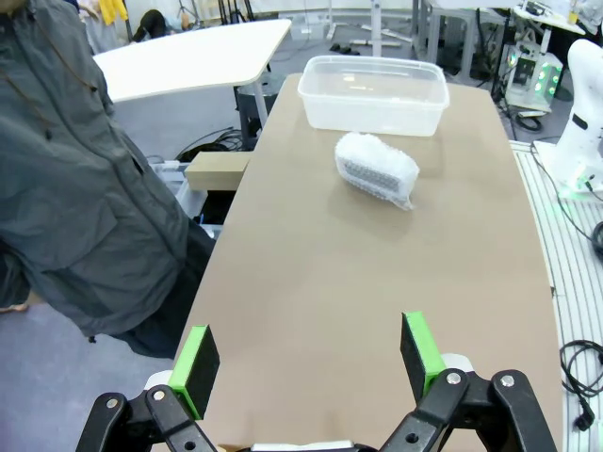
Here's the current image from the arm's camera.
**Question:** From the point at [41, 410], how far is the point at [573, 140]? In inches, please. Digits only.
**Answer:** 94.9

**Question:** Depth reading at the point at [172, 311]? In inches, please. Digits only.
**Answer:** 27.6

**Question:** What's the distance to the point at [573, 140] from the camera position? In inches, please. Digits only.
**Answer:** 27.0

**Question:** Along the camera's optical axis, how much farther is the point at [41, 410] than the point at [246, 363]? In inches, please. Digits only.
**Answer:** 28.8

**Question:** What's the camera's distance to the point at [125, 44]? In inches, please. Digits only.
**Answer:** 134.0

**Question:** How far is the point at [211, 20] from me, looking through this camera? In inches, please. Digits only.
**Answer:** 143.8

